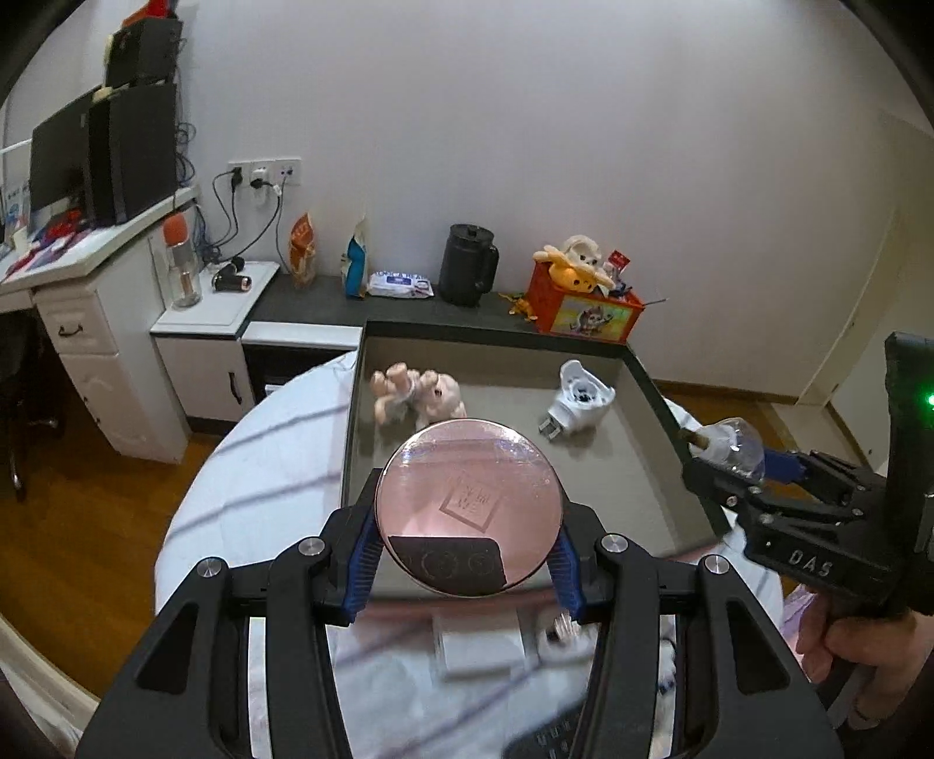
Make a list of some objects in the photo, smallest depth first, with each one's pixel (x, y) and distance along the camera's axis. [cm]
1. pink plush toy: [435, 397]; 28.1 cm
2. gray rectangular tray: [627, 469]; 30.7 cm
3. white plug adapter: [261, 173]; 80.7 cm
4. orange snack bag: [302, 250]; 91.0 cm
5. black kettle: [470, 262]; 96.7 cm
6. red toy box: [593, 316]; 102.0 cm
7. white wet wipes pack: [385, 284]; 103.6 cm

